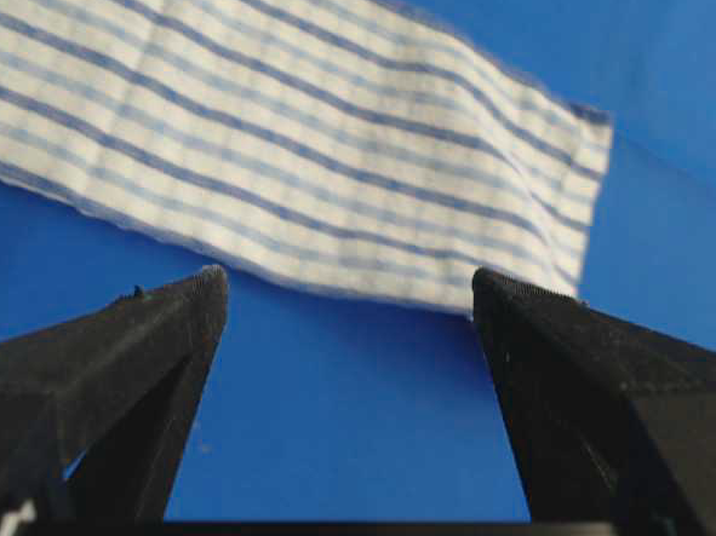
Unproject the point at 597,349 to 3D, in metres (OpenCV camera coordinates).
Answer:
(0.031, 0.010, 0.099)

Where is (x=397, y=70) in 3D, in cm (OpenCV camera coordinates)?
(1.7, -8.6, 33.6)

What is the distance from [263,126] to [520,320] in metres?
0.20

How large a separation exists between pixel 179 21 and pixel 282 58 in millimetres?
42

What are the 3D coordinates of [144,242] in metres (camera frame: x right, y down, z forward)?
(-0.080, -0.010, 0.286)

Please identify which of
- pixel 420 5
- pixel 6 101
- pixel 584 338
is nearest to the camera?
pixel 584 338

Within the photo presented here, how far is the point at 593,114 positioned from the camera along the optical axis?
14.29 inches

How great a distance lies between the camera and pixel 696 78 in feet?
1.43

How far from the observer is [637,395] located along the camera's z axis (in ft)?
0.28

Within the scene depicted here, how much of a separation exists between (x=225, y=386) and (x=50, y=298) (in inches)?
2.80

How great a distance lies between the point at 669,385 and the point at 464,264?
241mm

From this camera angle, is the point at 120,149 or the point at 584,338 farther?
the point at 120,149

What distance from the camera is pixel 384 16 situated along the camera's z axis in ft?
1.09

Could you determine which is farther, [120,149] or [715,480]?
[120,149]

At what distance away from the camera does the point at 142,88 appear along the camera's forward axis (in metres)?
0.29

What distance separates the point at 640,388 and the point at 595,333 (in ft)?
0.07

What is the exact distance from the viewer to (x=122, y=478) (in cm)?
11.9

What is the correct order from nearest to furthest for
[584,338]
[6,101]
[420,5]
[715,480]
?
[715,480], [584,338], [6,101], [420,5]

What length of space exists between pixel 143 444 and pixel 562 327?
6.8 cm

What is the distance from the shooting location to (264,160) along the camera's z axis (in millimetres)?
300

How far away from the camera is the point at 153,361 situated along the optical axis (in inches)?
4.36

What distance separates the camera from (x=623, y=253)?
1.256ft

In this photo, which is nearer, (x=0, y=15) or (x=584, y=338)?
(x=584, y=338)
